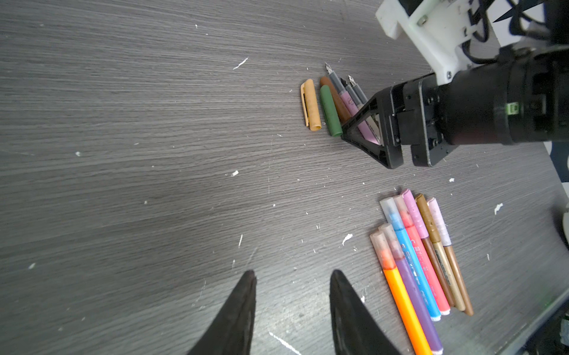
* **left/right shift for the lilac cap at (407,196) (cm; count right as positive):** +15
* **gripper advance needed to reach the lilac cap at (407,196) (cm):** 15
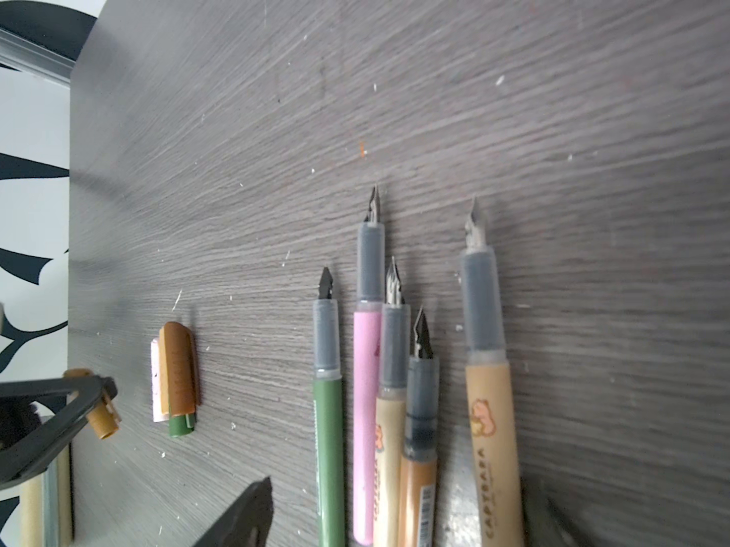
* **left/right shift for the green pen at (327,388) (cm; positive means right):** -3
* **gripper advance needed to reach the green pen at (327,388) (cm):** 5
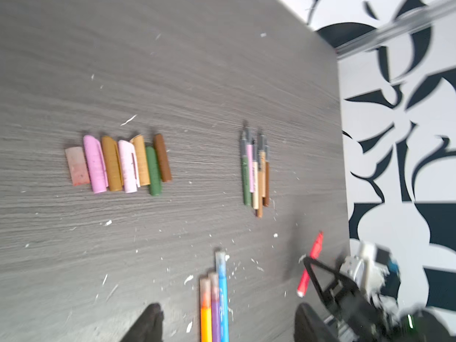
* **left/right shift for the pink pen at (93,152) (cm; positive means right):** -14
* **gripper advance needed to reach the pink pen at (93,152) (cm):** 19
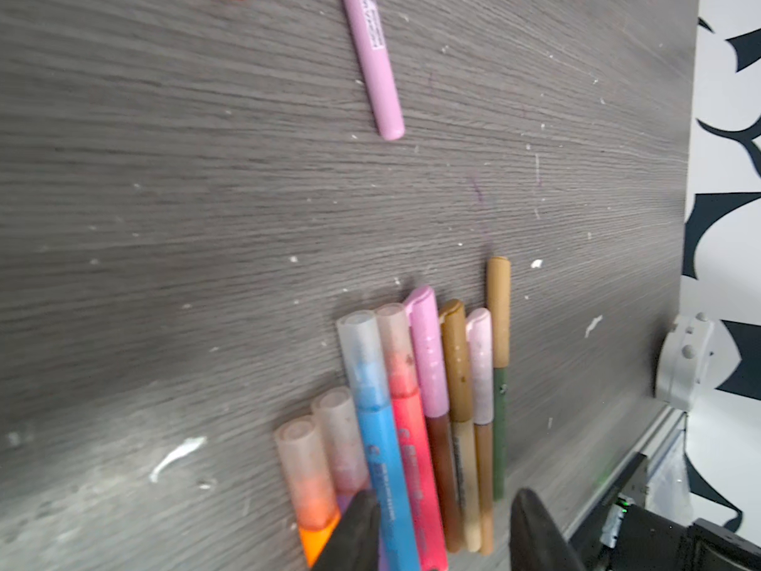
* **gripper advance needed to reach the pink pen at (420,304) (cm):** 10
